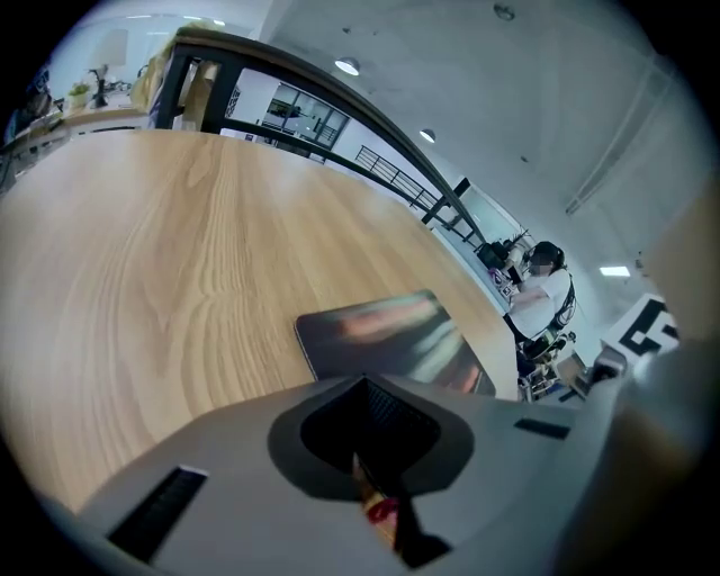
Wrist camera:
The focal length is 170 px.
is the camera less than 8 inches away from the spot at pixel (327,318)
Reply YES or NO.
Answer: YES
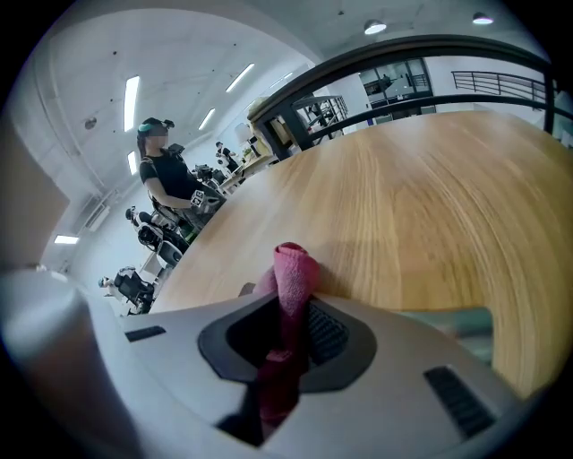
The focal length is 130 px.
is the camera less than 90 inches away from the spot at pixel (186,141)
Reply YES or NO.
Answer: NO
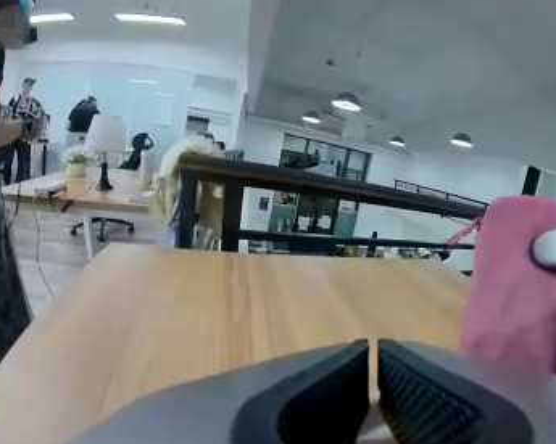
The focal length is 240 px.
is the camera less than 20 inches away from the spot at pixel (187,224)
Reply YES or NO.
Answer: NO
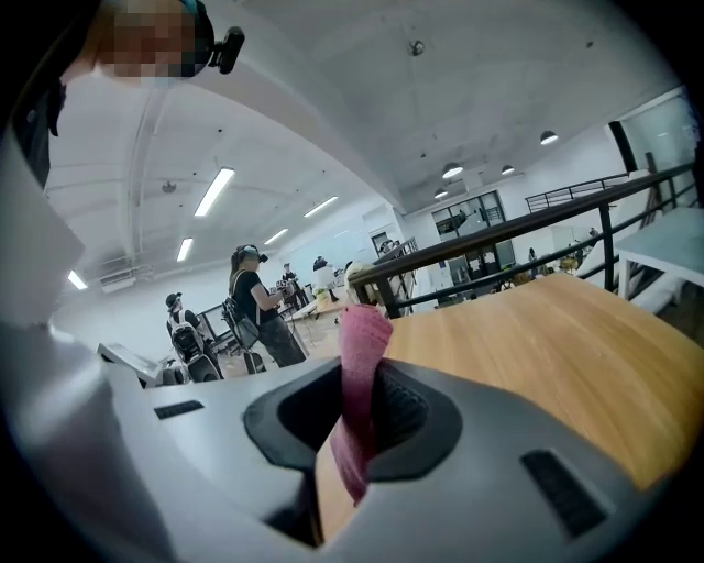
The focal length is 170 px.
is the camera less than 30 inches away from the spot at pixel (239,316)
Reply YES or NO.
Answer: NO
